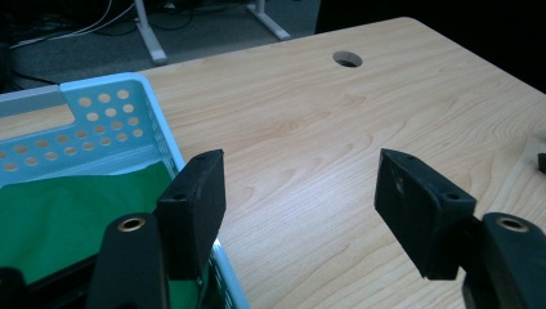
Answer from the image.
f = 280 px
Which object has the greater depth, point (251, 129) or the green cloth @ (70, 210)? point (251, 129)
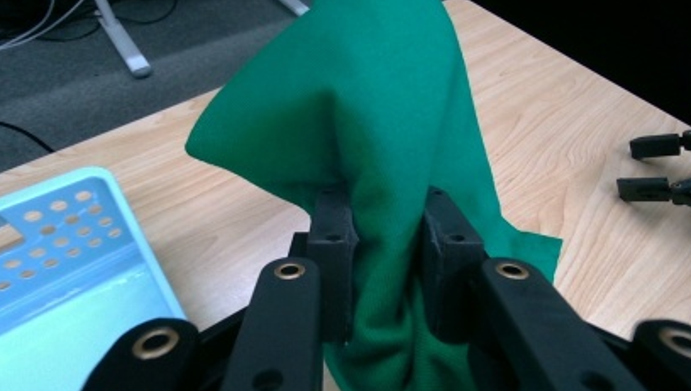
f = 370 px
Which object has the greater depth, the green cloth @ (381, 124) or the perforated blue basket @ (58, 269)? perforated blue basket
